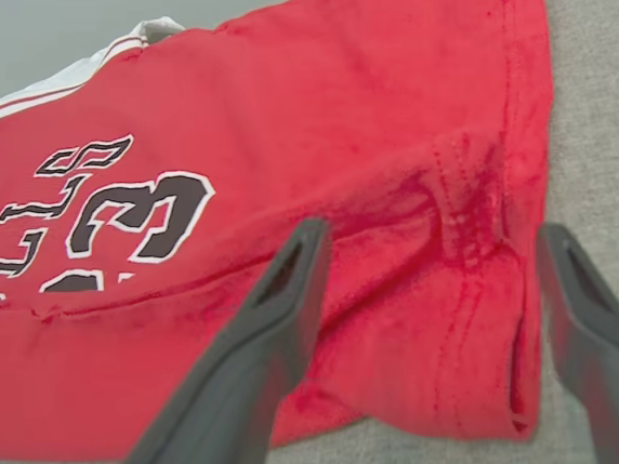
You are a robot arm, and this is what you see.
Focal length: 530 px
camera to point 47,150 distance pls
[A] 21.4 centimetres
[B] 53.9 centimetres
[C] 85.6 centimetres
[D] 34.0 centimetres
D
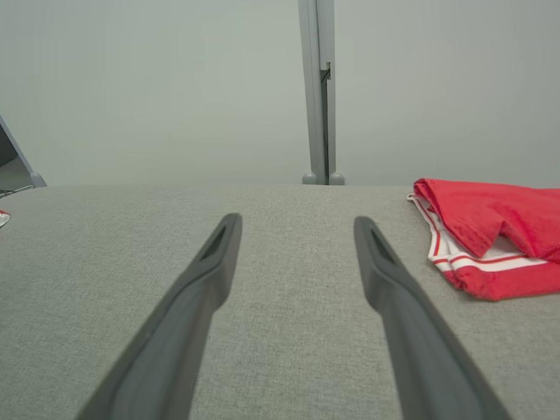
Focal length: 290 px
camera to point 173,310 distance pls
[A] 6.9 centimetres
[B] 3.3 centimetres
A
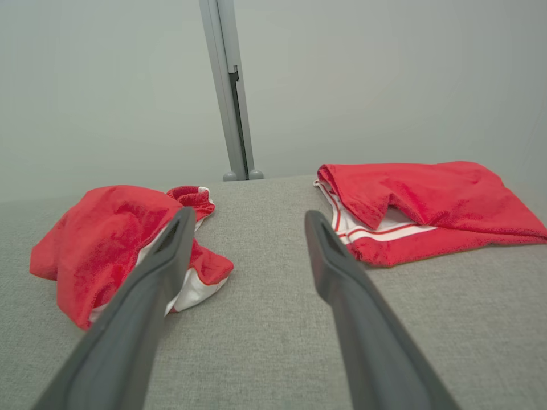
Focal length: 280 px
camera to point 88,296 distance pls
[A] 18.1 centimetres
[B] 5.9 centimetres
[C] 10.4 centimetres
A
